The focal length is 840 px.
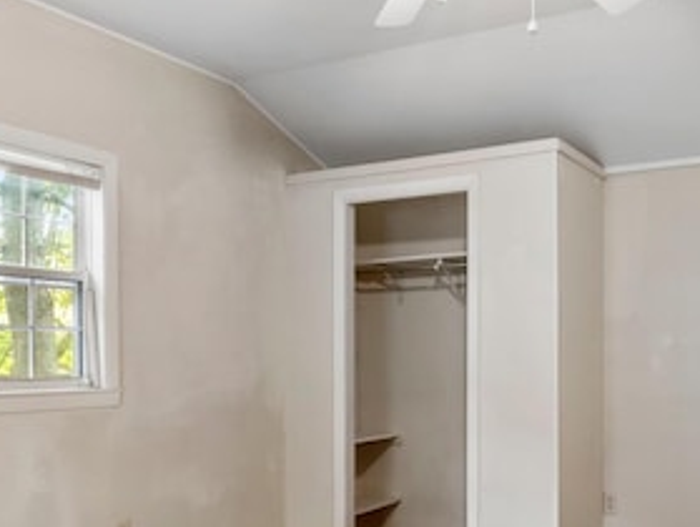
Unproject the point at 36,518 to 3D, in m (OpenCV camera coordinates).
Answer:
(-1.21, 1.00, 3.26)

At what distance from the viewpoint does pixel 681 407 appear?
4.07m

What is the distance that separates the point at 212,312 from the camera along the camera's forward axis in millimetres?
4111

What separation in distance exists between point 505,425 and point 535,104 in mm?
1510

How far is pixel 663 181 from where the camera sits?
4224 mm

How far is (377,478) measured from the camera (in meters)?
5.16

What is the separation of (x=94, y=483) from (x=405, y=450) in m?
2.15

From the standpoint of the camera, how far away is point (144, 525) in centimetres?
366

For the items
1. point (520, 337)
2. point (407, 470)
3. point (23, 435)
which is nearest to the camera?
point (23, 435)

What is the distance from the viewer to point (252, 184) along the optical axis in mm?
4420

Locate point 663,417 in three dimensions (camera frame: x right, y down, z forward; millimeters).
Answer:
(1595, 785, 4115)

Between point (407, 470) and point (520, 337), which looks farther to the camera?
point (407, 470)

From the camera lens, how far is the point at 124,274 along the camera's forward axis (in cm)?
368

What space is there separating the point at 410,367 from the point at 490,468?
4.39 feet

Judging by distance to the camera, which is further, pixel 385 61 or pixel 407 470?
pixel 407 470

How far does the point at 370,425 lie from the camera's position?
16.9ft

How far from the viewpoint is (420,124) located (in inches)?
172

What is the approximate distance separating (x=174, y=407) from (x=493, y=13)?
2187 millimetres

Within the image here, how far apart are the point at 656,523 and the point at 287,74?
2.88 m

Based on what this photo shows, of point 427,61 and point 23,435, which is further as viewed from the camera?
point 427,61

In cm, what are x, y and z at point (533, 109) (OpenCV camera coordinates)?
(87, -71, 406)

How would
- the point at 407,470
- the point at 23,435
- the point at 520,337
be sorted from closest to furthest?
1. the point at 23,435
2. the point at 520,337
3. the point at 407,470

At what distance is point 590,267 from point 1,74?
8.92 feet
